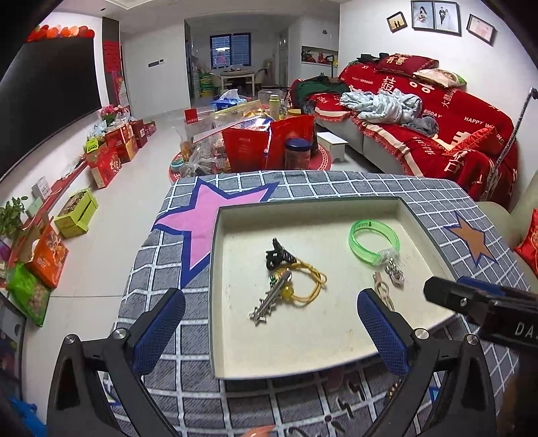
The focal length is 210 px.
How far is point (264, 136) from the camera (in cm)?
61.2
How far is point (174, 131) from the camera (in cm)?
250.5
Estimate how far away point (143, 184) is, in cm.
148.1
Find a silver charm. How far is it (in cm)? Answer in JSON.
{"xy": [268, 304], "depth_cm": 20.0}
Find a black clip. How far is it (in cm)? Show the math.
Location: (275, 257)
Opposite edges: (267, 268), (285, 249)
Span in the image = sqrt((285 - 267)^2 + (268 - 249)^2) = 26 px
True span ≈ 2.9 cm
Distance = focal length * true span / span in the image = 210 * 2.9 / 26 = 23.4 cm
